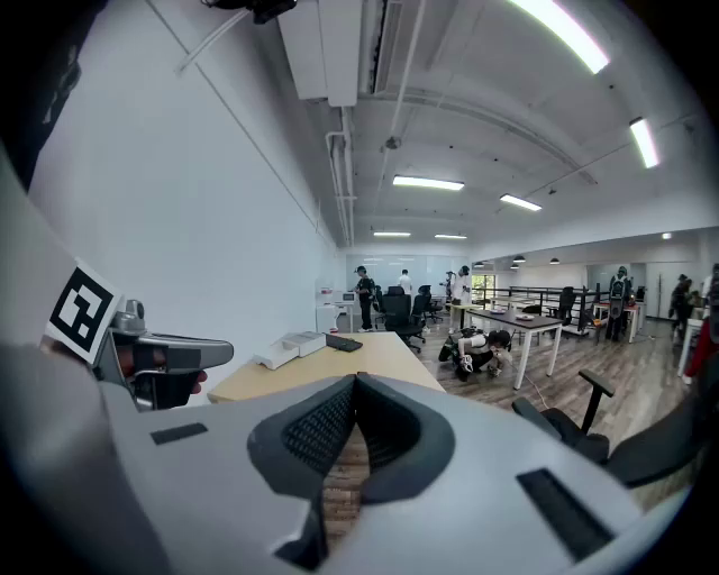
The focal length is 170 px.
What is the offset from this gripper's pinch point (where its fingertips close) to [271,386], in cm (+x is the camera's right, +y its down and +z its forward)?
(-37.5, 36.0, 52.8)

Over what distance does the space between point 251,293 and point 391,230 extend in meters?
5.13

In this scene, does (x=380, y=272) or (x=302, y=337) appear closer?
(x=302, y=337)

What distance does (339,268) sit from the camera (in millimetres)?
5450

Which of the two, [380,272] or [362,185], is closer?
[362,185]

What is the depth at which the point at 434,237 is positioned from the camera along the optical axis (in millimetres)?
5303

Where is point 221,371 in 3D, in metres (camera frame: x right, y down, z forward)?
(-0.651, 0.376, 0.632)

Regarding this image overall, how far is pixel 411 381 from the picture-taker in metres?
0.69

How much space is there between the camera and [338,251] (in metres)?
5.49

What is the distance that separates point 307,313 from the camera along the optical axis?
2.13 m

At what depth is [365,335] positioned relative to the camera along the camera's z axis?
56.11 inches

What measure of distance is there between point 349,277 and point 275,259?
4.16 metres

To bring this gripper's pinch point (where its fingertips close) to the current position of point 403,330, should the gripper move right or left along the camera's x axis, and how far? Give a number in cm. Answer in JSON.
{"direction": "right", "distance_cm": 71.4}

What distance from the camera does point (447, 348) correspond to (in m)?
2.13

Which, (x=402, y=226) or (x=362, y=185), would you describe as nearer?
(x=362, y=185)

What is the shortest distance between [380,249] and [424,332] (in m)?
2.98

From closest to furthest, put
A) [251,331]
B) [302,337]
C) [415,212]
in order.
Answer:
[251,331], [302,337], [415,212]

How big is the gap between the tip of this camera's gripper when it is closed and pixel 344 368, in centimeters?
81.3

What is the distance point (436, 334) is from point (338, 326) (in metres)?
2.51

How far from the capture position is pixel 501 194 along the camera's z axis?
332.3 centimetres

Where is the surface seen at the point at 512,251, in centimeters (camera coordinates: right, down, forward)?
(429.1, -114.4, 374.7)

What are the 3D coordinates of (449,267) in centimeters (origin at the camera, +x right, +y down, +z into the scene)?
(303.1, -80.4, 528.9)

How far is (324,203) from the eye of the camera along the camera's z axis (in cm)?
327.6

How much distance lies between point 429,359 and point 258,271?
2503mm

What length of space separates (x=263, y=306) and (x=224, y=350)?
3.498ft

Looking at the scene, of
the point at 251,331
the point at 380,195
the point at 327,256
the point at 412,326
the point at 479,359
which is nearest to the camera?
the point at 251,331

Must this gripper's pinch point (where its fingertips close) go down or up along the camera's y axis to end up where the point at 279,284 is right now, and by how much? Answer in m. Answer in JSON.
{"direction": "up", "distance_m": 0.112}
